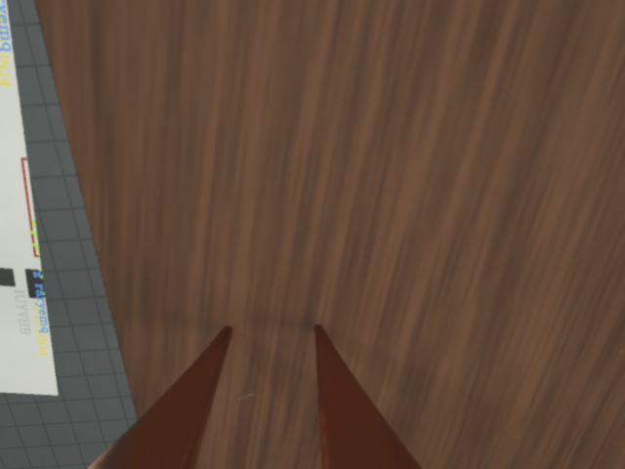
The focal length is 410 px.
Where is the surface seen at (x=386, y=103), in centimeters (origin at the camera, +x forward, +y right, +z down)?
(11.0, 2.0, -3.5)

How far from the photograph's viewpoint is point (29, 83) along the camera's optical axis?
105 millimetres

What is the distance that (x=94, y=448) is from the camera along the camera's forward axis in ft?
0.476

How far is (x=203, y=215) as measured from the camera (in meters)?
0.119

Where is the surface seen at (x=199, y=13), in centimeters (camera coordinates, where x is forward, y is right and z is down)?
(10.2, -2.8, -5.5)

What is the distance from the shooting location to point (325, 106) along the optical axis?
4.32 inches

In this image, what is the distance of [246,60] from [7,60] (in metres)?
0.060

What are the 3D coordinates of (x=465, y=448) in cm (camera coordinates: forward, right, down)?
(15.1, 5.6, 7.9)

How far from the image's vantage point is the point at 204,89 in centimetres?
10.7

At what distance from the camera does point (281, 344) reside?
134 millimetres

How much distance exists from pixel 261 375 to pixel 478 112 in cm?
10.5

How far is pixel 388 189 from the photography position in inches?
4.63

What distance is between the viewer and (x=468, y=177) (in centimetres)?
11.7

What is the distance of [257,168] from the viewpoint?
115 mm
